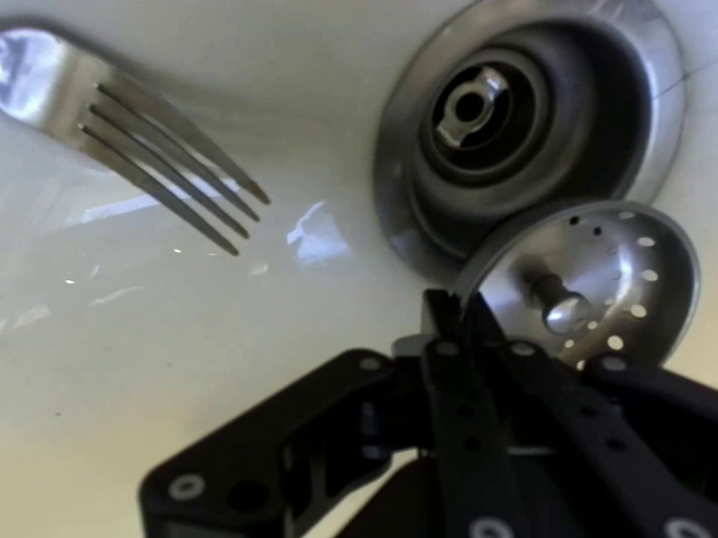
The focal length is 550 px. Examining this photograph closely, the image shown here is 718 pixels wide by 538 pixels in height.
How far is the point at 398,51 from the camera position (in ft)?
0.514

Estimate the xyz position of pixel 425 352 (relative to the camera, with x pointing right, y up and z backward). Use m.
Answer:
(0.015, -0.019, -0.126)

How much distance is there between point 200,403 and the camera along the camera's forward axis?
0.211m

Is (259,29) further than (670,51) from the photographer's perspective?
No

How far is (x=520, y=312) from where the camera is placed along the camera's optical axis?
7.15 inches

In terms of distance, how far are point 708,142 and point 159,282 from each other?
0.643 ft

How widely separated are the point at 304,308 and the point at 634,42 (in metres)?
0.138

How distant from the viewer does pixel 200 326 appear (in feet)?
0.632

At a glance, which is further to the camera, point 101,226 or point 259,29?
point 101,226

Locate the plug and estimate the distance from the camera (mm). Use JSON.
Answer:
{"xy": [616, 276], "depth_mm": 179}

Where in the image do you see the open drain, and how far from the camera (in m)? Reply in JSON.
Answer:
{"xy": [586, 126], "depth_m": 0.194}

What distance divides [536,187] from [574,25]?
56 mm

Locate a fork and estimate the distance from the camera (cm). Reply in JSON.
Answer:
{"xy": [40, 82], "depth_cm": 13.5}

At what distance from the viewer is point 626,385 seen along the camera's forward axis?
0.114 metres

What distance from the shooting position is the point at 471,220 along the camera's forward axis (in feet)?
0.655

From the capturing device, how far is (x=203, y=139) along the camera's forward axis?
14.2cm

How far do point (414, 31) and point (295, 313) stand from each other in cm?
10.1

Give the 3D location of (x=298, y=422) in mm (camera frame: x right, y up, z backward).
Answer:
(-11, -28, -99)

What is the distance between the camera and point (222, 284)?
0.609ft

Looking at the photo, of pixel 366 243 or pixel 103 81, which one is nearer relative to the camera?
pixel 103 81
